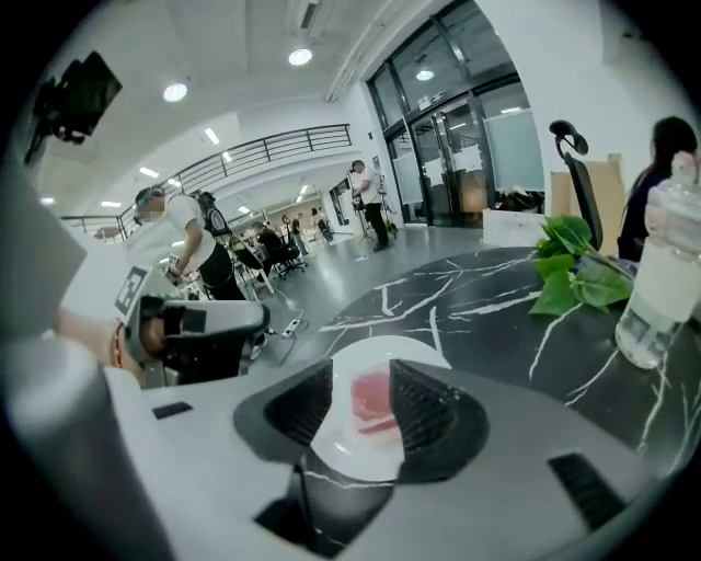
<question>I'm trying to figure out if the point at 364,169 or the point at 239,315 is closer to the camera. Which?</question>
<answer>The point at 239,315</answer>
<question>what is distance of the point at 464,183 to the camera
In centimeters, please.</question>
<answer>Roughly 265 cm</answer>
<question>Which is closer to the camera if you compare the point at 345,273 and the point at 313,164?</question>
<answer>The point at 345,273</answer>
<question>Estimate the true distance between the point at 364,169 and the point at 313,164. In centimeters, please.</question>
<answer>Roughly 230 cm</answer>
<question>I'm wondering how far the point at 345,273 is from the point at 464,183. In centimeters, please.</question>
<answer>Roughly 293 cm</answer>
